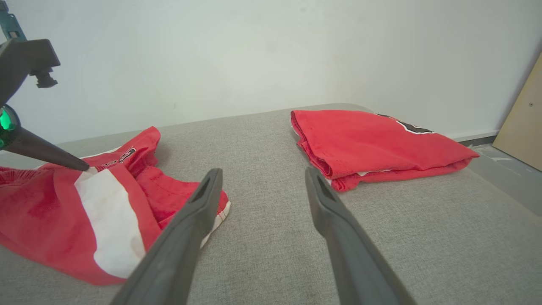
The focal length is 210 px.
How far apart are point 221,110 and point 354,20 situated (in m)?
0.446

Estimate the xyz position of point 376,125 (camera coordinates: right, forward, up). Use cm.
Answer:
(15.1, 30.0, 6.2)

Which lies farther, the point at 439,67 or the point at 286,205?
the point at 439,67

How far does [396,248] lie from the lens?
0.190 m

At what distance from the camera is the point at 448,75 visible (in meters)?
0.693

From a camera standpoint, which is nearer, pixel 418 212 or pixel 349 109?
pixel 418 212

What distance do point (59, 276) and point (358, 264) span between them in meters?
0.257

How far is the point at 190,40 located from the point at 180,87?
0.122 meters

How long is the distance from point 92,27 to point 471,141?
1364 mm

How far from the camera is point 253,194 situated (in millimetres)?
244

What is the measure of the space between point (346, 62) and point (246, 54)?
0.966ft

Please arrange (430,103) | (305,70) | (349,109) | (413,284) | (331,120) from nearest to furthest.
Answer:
(413,284) < (331,120) < (349,109) < (305,70) < (430,103)

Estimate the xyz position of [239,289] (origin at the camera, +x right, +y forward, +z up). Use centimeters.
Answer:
(-2.6, 16.8, -9.9)

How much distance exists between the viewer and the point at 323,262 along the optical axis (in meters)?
0.182

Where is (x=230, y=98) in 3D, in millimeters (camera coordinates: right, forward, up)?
(-121, 610, 205)

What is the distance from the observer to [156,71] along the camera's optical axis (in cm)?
53.8

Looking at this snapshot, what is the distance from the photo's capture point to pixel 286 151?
0.312m

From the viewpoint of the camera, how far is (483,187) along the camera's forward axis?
24.9 cm

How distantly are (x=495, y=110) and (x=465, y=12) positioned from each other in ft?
1.520

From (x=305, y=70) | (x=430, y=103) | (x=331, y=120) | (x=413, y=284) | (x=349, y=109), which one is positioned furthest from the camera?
(x=430, y=103)

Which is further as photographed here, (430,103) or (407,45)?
(430,103)

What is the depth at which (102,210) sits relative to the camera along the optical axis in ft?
0.611

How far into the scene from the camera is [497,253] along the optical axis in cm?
18.1
